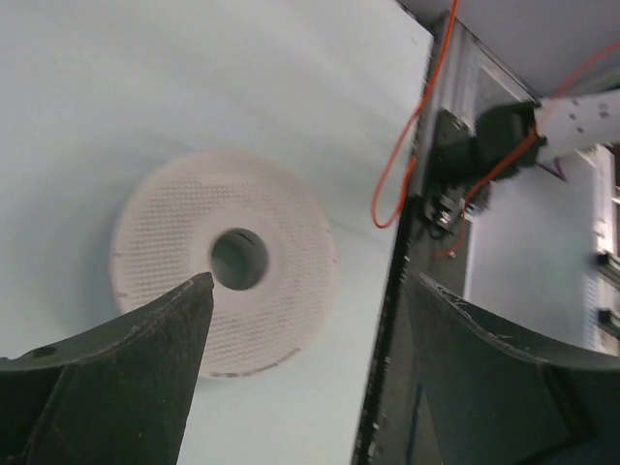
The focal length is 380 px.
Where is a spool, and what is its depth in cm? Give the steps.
Position in the image: (225, 213)
Endpoints: (138, 188), (316, 330)
Size in pixels = sqrt((316 - 138)**2 + (330 - 188)**2) = 228 px
Real size ~ 19.5 cm
Depth = focal length * real size / size in pixels = 380 * 19.5 / 228 = 32.5 cm
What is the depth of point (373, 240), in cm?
49.3
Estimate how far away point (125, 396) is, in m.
0.08
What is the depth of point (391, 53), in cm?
58.3
